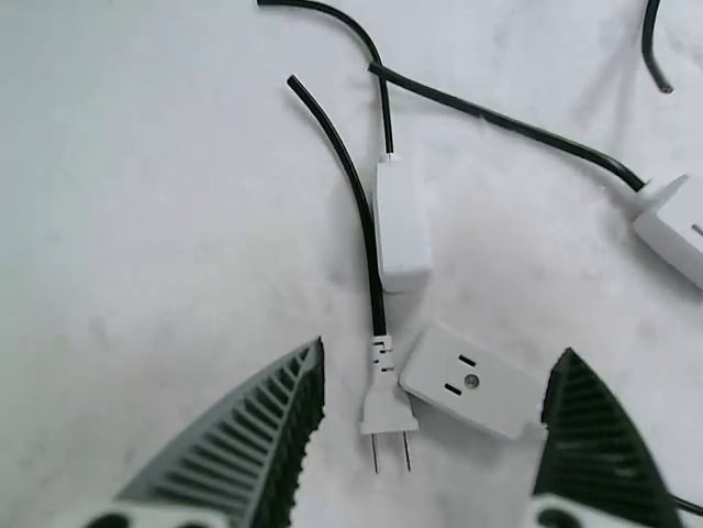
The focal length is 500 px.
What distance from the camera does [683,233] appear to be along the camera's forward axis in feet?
0.589

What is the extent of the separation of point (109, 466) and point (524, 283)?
0.586ft

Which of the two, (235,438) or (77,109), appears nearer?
(235,438)

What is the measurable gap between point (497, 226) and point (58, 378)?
0.615 feet

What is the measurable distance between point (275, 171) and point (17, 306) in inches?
4.77

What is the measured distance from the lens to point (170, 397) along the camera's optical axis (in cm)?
19.9

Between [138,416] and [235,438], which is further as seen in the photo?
[138,416]

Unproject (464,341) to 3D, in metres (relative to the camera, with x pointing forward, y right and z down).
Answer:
(0.177, 0.044, 0.029)

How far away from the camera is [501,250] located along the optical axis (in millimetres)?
199

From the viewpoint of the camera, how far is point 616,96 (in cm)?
20.4

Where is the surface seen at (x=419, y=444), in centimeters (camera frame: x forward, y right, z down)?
(19.1, 3.0, 7.1)

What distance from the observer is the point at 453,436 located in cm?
19.1

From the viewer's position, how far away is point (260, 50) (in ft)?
0.700

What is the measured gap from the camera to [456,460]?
190 mm

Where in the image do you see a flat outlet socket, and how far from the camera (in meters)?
[467,381], 0.177 meters

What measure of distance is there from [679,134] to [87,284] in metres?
0.247

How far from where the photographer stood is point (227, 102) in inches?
8.29

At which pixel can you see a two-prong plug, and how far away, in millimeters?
(387, 413), 191 millimeters
